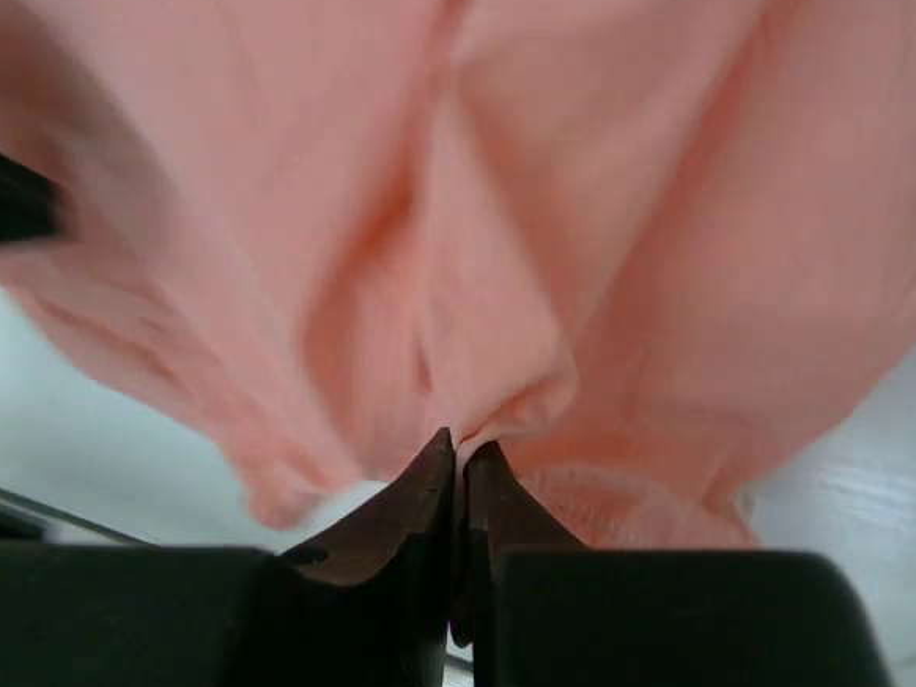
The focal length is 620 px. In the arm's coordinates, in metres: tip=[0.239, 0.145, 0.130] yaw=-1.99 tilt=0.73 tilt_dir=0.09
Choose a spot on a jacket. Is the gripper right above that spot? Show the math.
Jacket: pixel (491, 304)
Spot straight below the gripper: (529, 393)
Error right in the image ~ -0.020 m
Error up in the image ~ 0.024 m
Image right, in the arm's axes = (cos(yaw), sin(yaw)) = (cos(-1.99), sin(-1.99)) = (-0.407, -0.913)
Image up, in the arm's axes = (-sin(yaw), cos(yaw)) = (0.913, -0.407)
Move = error right * image right + error up * image up = -0.020 * (-0.407, -0.913) + 0.024 * (0.913, -0.407) = (0.030, 0.008) m
New position = tip + move = (0.239, 0.145) + (0.030, 0.008) = (0.269, 0.153) m
Distance to move = sqrt(0.030**2 + 0.008**2) = 0.031 m
Lined up (within 0.02 m)? 0.031 >= 0.02, so no
